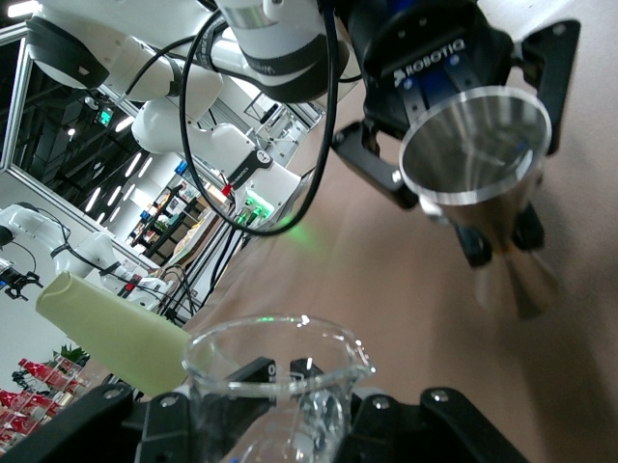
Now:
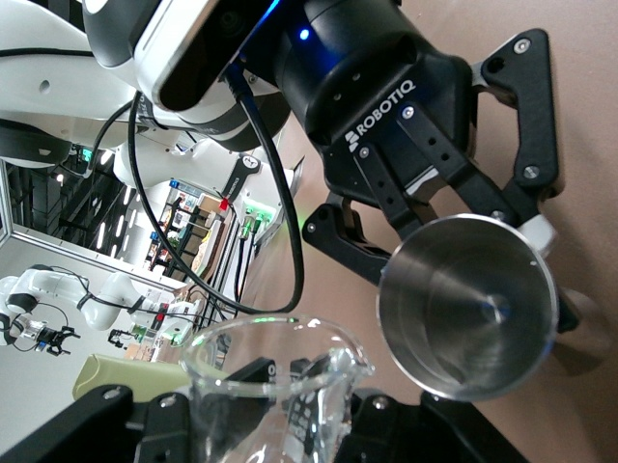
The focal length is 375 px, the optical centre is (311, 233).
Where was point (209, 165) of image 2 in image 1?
[224, 148]
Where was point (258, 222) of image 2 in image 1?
[254, 215]
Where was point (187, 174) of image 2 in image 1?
[201, 150]
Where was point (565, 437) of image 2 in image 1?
hidden
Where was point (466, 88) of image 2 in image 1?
moved
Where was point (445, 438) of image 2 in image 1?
on the gripper
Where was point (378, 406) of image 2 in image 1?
on the gripper
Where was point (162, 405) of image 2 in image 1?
on the gripper
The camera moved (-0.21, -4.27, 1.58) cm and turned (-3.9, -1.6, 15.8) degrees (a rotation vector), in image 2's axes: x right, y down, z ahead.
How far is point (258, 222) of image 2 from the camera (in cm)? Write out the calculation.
Match in image 1: (254, 215)
Lens distortion: small
Corrected for the turn = (254, 215) rotated by (3.9, 1.6, -15.8) degrees = (258, 205)
Shift in y = 205 − 222 = -17 px
Pixels from centre = 205 − 233 = -28 px
Depth = (focal length × move down − pixels from centre × move ahead) / shift = (375 × (-4.27) − (-28) × 1.58) / (-17) = (-1601.25 − (-44.24)) / (-17) = -1557.01 / (-17) = 91.6 cm
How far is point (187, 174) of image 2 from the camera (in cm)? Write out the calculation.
Match in image 1: (201, 150)
Lens distortion: small
Corrected for the turn = (201, 150) rotated by (3.9, 1.6, -15.8) degrees = (189, 156)
Shift in y = 156 − 174 = -18 px
Pixels from centre = 156 − 233 = -77 px
Depth = (focal length × move down − pixels from centre × move ahead) / shift = (375 × (-4.27) − (-77) × 1.58) / (-18) = (-1601.25 − (-121.66)) / (-18) = -1479.59 / (-18) = 82.2 cm
